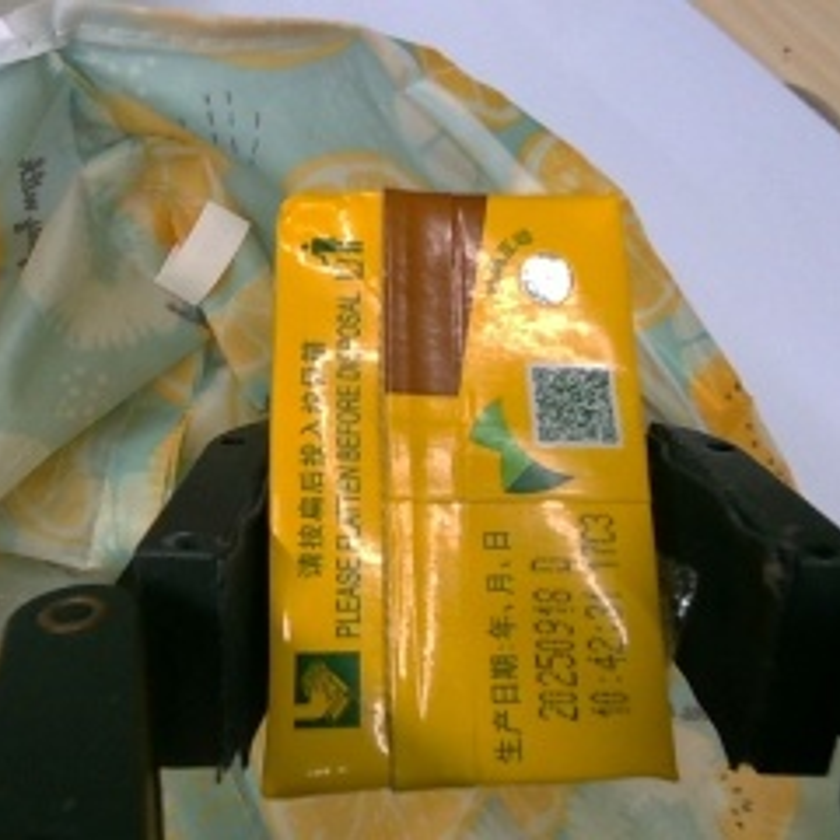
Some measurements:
[request] how big is the yellow carton at (467, 656) lengthwise
(Unit: cm) Number only.
[reply] 6.5
[request] Does the yellow carton at (467, 656) measure less than 9 centimeters from side to side?
[reply] Yes
[request] What distance separates the yellow carton at (467, 656) from the camera in cm? Number only.
[reply] 7.8
